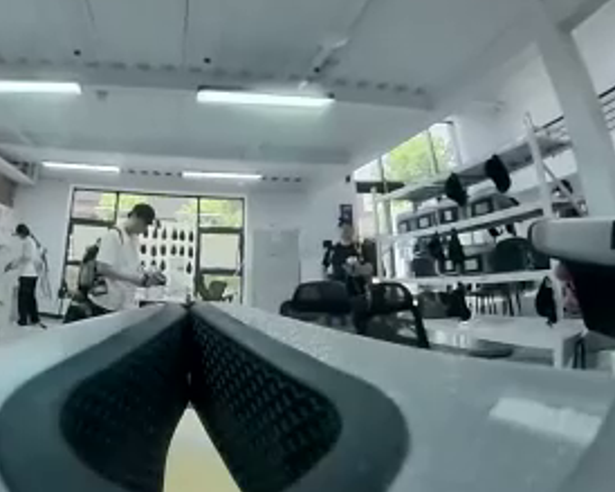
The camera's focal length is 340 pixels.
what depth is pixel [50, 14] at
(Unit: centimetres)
163.1 centimetres

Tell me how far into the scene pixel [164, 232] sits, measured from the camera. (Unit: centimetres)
628.5 centimetres

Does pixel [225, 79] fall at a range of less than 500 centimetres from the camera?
yes

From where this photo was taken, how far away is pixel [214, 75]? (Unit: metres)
2.884 metres

